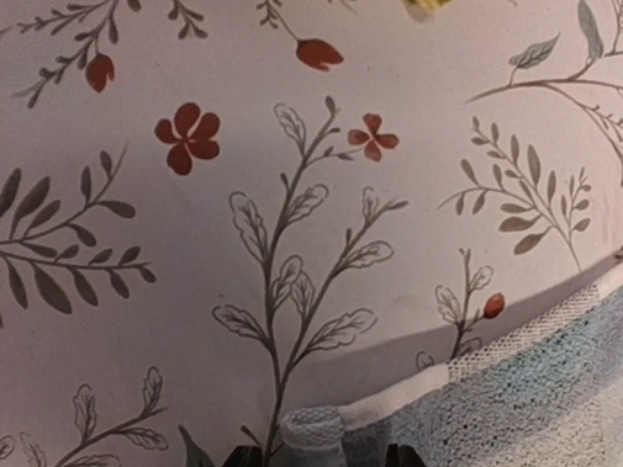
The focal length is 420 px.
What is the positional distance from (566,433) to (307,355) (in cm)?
8.8

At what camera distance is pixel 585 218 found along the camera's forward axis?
4.43 inches

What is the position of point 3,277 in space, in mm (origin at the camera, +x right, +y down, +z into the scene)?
(-79, 10, 88)

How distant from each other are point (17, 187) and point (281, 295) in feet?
0.242

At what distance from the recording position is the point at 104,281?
3.63 inches

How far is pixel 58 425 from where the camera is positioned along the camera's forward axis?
8.8 centimetres

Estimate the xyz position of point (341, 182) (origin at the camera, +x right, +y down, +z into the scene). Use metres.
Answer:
(0.007, -0.012, 0.102)

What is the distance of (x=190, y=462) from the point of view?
0.303ft

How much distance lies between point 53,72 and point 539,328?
0.496ft

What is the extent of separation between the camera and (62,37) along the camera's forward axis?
93mm

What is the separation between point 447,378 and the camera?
100 mm

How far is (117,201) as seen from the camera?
94mm

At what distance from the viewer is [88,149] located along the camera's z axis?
3.67 inches

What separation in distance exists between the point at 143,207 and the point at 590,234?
129mm

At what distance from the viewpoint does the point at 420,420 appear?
99mm

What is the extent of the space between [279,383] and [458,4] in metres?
0.119

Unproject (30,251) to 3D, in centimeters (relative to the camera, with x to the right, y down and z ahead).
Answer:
(-7.1, 0.4, 9.0)

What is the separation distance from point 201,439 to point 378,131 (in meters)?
0.089
